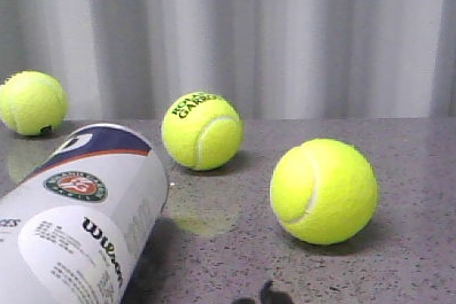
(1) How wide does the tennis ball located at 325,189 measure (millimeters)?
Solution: 64
